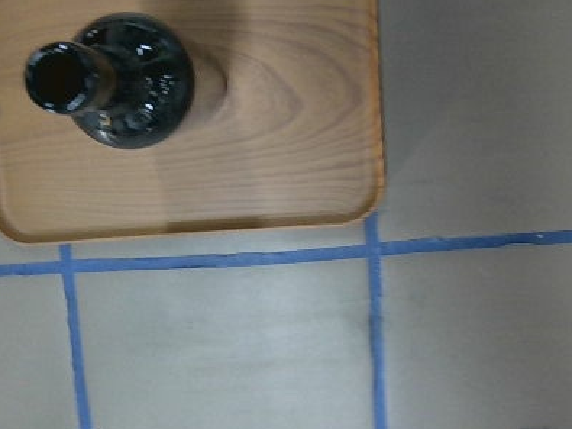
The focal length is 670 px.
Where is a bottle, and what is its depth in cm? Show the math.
Location: (123, 78)
Edges: (85, 27), (144, 147)
Apparent span = sqrt((144 - 85)**2 + (147 - 27)**2) = 134 px
Real span ~ 7.6 cm
Depth = focal length * real span / apparent span = 670 * 7.6 / 134 = 38.0 cm
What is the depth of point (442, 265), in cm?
52.0
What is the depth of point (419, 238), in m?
0.52
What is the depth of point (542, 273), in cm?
51.6
